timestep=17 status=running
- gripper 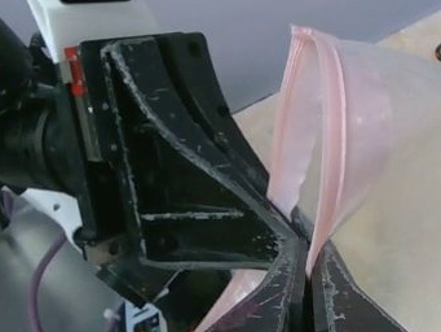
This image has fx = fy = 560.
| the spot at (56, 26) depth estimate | 24.9 centimeters. |
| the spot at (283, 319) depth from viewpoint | 9.0 centimeters. |
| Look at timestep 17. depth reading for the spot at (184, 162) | 24.9 centimeters. |
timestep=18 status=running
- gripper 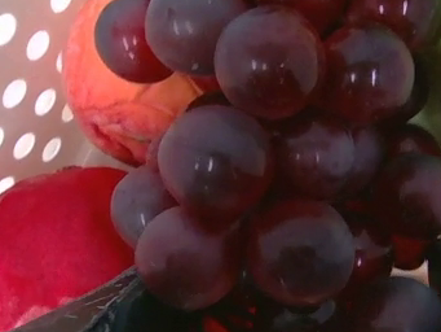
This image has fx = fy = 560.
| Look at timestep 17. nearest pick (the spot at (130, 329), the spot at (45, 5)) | The spot at (45, 5). |
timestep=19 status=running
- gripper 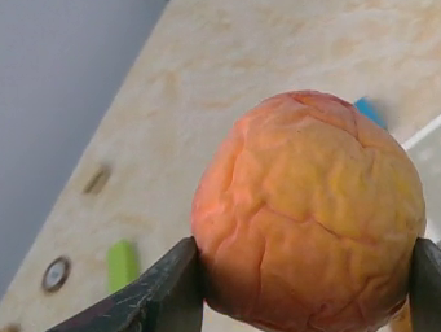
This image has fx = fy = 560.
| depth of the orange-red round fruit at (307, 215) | 12.0 centimeters. |
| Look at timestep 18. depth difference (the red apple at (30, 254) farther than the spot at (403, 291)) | 3.9 centimeters. |
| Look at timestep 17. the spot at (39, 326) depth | 63.8 centimeters. |
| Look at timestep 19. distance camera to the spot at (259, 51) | 59.6 centimeters. |
